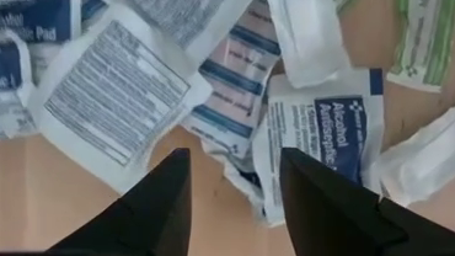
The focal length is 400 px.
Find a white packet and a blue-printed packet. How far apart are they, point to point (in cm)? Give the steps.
White packet: pixel (423, 163), depth ≈ 14.4 cm
Blue-printed packet: pixel (325, 117), depth ≈ 14.4 cm
Offset across the image ≈ 3.9 cm
Depth offset = 14.4 - 14.4 = 0.0 cm
Distance = √(offset across the image² + depth offset²) = √(3.9² + 0.0²) = 3.9 cm
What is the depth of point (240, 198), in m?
0.151
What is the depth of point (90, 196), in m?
0.157
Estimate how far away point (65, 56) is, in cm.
13.5
